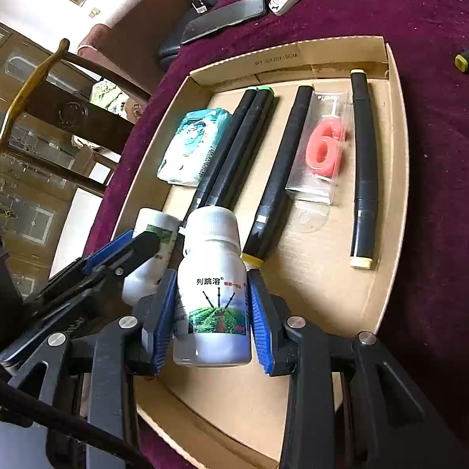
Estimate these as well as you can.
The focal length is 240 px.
**Question:** The white bottle near [212, 329]: how wide?
**Answer:** about 3.0 centimeters

**Question:** What distance separates the white bottle near [212, 329] from the camera?
**Answer:** about 9.1 centimeters

